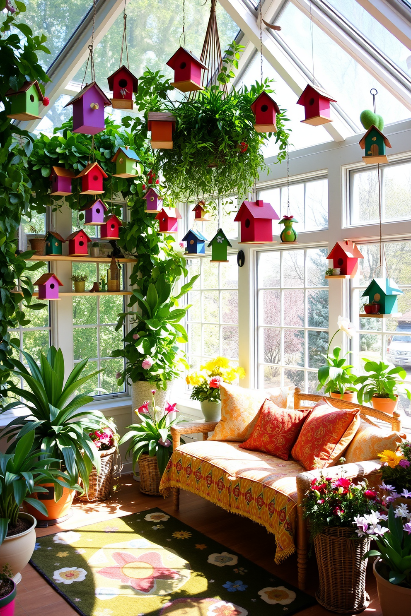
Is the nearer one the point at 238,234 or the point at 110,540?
the point at 110,540

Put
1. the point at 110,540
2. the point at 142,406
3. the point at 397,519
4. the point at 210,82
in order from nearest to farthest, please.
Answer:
the point at 397,519 → the point at 210,82 → the point at 110,540 → the point at 142,406

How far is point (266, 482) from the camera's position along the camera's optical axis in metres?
3.01

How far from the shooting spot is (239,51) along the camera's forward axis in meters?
3.76

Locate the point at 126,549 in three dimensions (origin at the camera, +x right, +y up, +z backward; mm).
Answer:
(-494, -1506, -3275)

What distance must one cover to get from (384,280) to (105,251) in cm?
269

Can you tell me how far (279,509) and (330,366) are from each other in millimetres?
1081

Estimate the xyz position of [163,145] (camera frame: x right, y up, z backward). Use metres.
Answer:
(-0.22, 0.85, -2.76)

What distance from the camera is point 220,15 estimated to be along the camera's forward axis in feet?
13.1

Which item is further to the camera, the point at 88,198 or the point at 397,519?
the point at 88,198

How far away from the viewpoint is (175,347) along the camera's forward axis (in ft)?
15.7

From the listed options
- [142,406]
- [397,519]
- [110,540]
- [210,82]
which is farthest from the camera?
[142,406]

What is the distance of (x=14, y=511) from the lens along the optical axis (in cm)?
286

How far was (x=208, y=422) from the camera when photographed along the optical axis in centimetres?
418

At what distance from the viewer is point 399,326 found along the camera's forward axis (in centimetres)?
344

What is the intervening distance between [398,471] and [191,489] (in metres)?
1.50

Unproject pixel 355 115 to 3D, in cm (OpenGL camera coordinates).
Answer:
(102, 131, -358)

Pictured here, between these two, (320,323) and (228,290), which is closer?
(320,323)

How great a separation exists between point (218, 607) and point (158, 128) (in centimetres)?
245

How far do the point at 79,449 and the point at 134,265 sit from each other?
1.88 m

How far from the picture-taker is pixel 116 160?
3473mm

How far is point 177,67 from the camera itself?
239 cm

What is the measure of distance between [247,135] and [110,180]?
2.10m
